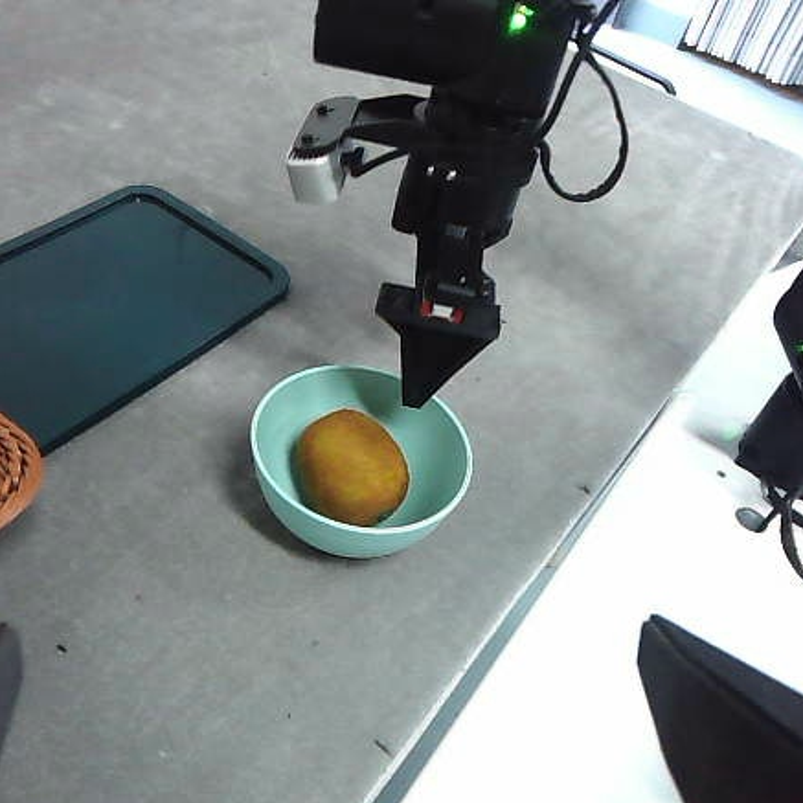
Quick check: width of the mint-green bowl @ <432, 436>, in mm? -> 116 millimeters.
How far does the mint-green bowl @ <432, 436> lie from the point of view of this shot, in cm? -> 47.6 centimeters.
